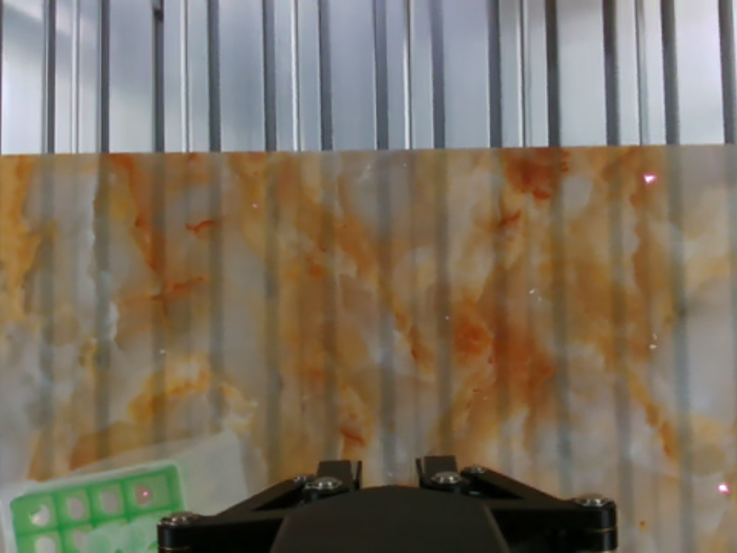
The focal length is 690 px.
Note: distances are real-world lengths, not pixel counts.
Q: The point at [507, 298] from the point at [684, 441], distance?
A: 15.4 centimeters
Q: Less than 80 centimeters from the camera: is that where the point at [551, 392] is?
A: yep
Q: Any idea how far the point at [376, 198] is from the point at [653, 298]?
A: 20.5 centimeters
